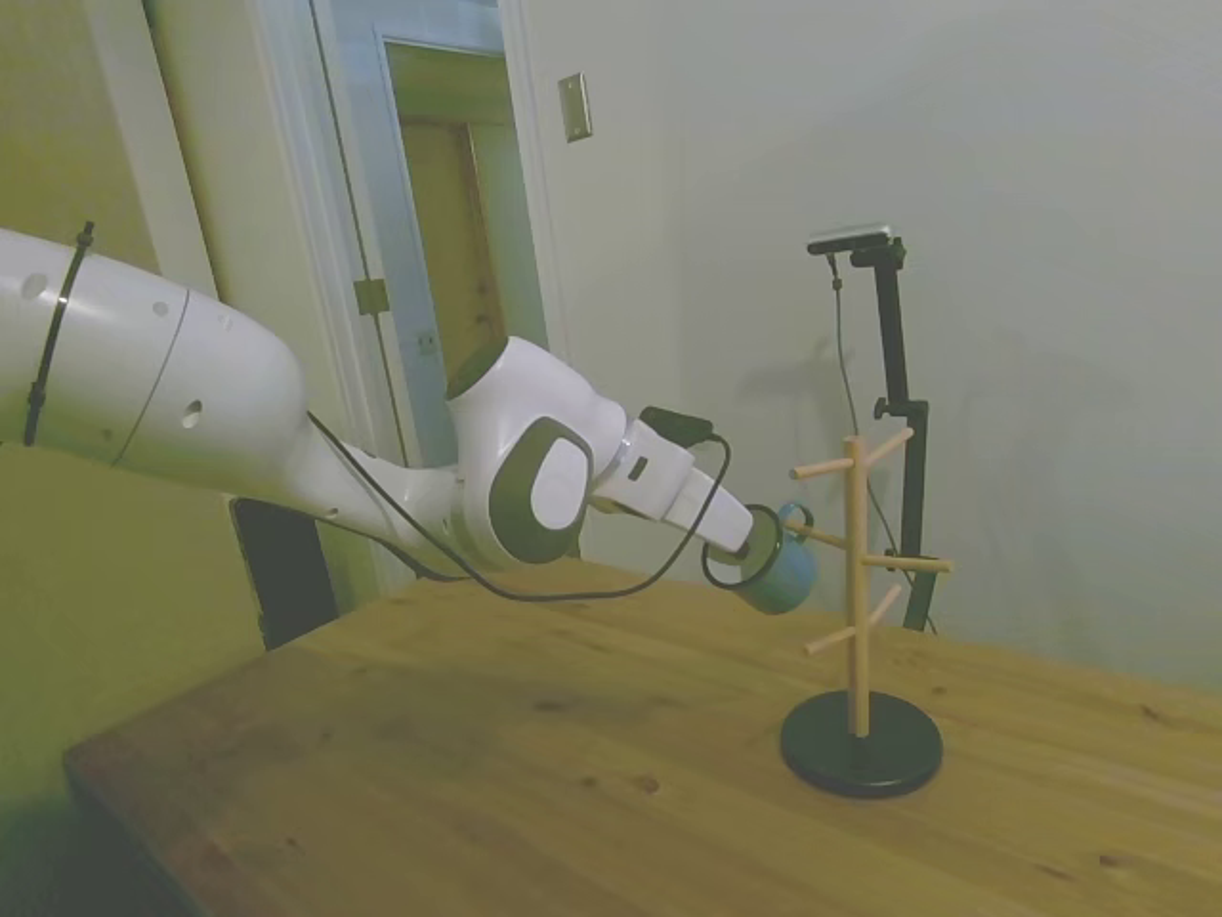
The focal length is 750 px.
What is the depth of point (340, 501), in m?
0.57
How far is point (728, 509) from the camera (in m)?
0.61
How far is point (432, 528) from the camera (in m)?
0.59
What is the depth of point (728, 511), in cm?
61.4
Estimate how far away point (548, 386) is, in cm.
57.6
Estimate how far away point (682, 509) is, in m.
0.60
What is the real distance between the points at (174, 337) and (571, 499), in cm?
27.4
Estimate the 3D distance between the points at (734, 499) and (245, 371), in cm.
37.2
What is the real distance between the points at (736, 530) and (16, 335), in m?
0.48
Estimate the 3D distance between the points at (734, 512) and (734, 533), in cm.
1.8
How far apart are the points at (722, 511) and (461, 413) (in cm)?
22.3
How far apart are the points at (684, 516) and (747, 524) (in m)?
0.06
